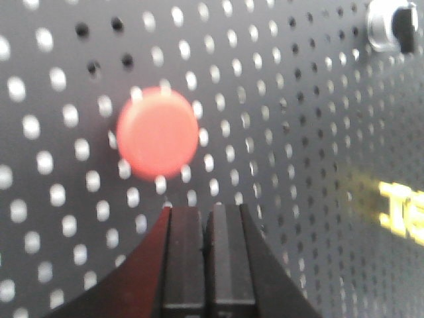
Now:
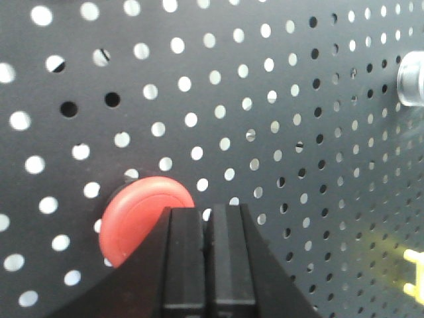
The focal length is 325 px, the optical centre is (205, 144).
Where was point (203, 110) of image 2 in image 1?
[193, 40]
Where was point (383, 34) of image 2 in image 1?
out of view
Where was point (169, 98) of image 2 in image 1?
[164, 25]
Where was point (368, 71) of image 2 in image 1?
[339, 13]
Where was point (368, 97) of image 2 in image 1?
[340, 38]
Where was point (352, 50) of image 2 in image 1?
out of view
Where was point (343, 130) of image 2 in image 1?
[319, 67]
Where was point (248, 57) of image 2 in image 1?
out of view
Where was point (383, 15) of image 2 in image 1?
out of view
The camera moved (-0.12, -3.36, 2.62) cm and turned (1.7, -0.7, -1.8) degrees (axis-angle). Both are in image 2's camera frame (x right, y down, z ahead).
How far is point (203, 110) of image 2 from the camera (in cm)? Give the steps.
Same point in image 1: (193, 40)
Lens distortion: small
Without the rotation = (193, 40) rotated by (-1.7, 0.7, 1.8) degrees = (200, 50)
Disparity in y = 50 - 110 = -60 px
Pixels from centre = 50 - 144 = -94 px
Depth = (focal length · move down - pixels from centre · move ahead) / disparity = (325 · (-3.36) - (-94) · 2.62) / (-60) = (-1092 - (-246.28)) / (-60) = -845.72 / (-60) = 14.1 cm
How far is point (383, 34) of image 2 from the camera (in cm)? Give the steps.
Same point in image 1: out of view, so can't triangulate
Depth ≈ 20.0 cm
